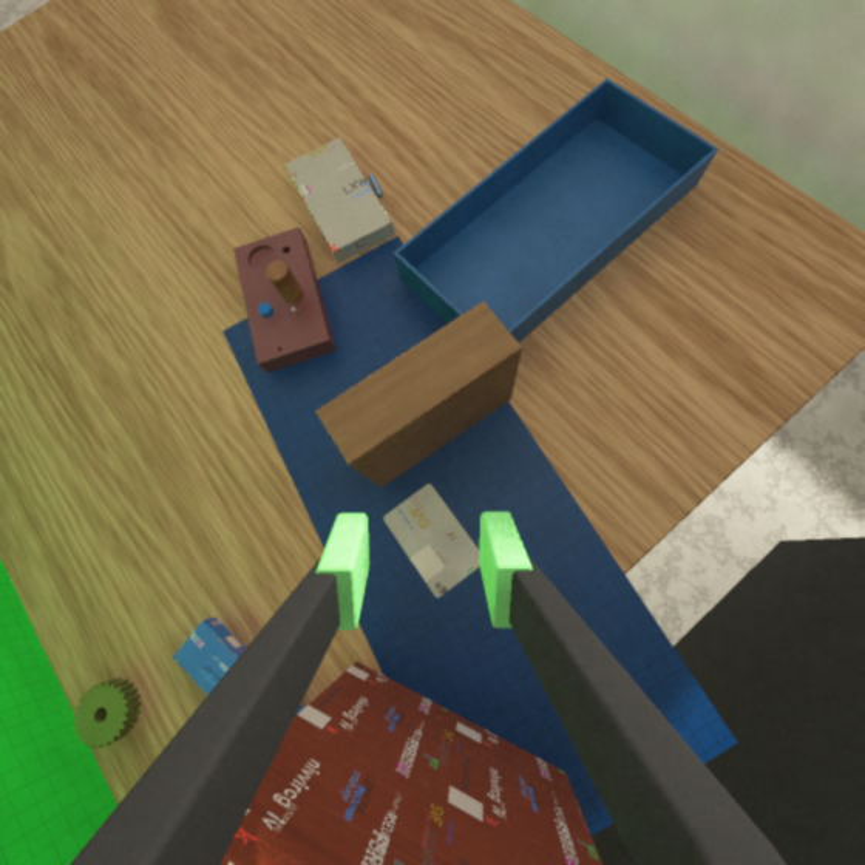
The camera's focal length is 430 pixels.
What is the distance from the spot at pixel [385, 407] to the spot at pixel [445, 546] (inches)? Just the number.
6

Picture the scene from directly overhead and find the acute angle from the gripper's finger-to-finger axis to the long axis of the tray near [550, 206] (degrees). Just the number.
41

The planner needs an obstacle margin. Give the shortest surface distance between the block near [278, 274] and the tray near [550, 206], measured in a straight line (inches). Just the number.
3

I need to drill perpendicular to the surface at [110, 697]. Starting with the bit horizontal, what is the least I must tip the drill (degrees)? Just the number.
89

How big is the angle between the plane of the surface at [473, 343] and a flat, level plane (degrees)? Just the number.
0

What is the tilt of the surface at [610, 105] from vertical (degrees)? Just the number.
0

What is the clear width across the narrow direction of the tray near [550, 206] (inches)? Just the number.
5

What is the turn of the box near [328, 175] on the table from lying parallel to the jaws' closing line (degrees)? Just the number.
63

